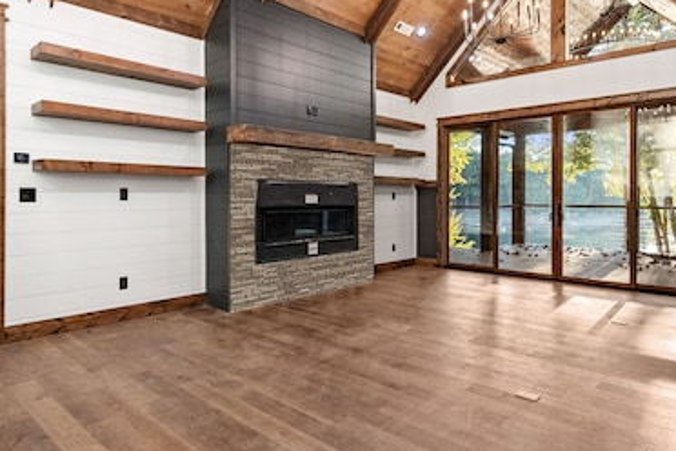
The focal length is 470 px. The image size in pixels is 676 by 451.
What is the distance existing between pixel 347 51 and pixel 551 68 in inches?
116

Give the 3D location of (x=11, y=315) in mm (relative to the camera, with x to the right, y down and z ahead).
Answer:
(-2736, 744, 3842)

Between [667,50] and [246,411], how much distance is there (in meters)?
6.45

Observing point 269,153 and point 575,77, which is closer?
point 269,153

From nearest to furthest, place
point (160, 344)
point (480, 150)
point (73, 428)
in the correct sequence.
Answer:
point (73, 428) < point (160, 344) < point (480, 150)

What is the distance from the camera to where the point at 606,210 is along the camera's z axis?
649cm

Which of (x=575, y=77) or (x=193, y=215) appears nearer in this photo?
(x=193, y=215)

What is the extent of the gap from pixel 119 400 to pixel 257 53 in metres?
3.76

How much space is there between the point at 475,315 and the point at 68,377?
141 inches

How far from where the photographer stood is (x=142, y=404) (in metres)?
2.71

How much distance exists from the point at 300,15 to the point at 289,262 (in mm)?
3009

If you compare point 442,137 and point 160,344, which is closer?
point 160,344

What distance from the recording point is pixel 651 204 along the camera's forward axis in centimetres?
617

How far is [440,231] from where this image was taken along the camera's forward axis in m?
8.09

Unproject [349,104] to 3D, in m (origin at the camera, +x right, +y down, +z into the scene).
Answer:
(0.14, -1.66, 6.33)

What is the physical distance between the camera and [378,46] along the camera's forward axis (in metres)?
6.92

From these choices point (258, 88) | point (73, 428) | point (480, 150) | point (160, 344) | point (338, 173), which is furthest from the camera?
point (480, 150)

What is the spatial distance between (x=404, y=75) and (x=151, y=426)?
6634 mm

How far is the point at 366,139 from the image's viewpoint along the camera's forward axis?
6.58m

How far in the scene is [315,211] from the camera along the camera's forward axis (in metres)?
5.90

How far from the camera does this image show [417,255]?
844 cm

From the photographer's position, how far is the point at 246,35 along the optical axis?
493cm

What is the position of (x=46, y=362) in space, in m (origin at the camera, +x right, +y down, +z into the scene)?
(-2.13, 0.99, 3.37)
